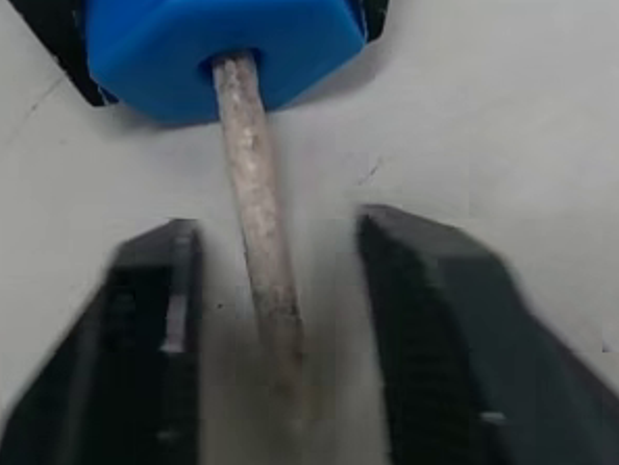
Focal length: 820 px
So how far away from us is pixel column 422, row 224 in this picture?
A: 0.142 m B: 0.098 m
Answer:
B
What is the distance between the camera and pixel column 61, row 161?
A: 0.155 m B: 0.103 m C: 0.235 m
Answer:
B
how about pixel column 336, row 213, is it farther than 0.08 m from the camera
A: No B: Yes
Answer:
B
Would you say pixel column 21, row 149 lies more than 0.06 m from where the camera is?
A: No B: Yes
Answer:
B
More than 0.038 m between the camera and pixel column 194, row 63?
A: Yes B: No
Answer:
A
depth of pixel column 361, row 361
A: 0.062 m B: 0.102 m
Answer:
B
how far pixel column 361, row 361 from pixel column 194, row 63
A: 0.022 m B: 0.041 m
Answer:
B
